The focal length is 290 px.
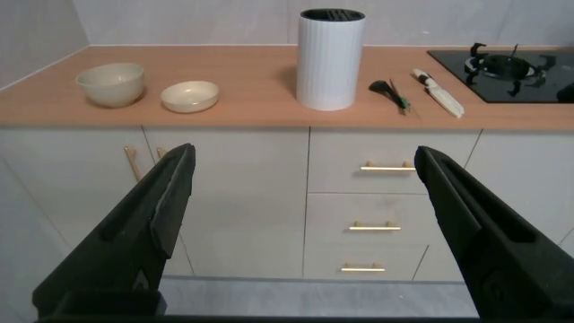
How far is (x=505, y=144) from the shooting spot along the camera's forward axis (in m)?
0.671

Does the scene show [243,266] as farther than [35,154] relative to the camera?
Yes

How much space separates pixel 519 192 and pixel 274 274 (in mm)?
763

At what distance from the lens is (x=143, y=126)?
658mm

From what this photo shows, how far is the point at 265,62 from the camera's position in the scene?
3.010 ft

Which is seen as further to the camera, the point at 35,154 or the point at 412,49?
the point at 412,49

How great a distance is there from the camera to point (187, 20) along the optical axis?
1.034m

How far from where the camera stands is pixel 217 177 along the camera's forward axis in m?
0.747

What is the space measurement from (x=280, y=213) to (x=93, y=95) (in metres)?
0.522

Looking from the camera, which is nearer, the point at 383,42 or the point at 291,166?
the point at 291,166

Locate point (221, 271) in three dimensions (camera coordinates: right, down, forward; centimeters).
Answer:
(-23.2, 38.4, 102.4)

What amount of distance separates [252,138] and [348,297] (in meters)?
0.733

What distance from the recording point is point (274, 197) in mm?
782

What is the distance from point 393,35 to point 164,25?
81.9 cm

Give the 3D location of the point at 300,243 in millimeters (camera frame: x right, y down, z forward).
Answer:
(41, 251, 898)

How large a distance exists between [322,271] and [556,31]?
3.856 feet

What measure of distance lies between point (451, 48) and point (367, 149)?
2.196 feet

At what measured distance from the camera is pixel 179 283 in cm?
112.8

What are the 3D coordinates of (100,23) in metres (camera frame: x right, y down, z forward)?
(-0.677, -0.499, 1.054)

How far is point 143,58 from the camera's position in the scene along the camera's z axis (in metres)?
0.961

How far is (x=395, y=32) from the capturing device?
1038mm
